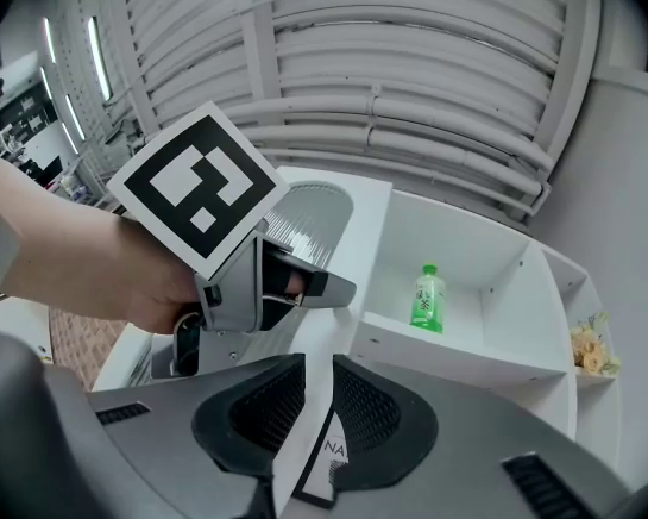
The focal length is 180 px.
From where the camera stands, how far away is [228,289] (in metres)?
0.099

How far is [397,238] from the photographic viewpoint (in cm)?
46.2

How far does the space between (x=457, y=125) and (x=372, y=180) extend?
67.0 centimetres

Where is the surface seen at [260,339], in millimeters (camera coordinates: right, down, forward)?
(-69, 88, 181)

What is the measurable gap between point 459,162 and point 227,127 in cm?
101.6

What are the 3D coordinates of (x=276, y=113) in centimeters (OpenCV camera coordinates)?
(-27.3, -85.1, 86.5)

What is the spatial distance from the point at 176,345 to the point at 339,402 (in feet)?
0.417

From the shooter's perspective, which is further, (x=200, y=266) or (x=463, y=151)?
(x=463, y=151)

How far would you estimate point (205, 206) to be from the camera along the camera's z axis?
0.087 meters

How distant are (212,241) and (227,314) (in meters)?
0.046

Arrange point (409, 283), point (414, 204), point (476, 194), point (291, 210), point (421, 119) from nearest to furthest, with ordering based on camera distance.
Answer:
1. point (291, 210)
2. point (414, 204)
3. point (409, 283)
4. point (421, 119)
5. point (476, 194)

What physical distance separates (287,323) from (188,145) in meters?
0.181

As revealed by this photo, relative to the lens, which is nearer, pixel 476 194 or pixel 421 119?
pixel 421 119

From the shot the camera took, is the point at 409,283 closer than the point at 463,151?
Yes

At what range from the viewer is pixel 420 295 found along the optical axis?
1.036 ft

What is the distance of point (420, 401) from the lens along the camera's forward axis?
0.139ft

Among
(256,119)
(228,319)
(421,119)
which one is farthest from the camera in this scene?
(256,119)

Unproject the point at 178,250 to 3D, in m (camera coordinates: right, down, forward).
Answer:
(-0.078, -0.005, 0.081)

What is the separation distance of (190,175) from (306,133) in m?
1.046

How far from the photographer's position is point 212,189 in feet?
0.290

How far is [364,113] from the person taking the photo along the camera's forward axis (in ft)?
2.412

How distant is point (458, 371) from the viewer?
0.230 meters

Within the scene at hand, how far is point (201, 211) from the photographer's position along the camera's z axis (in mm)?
86
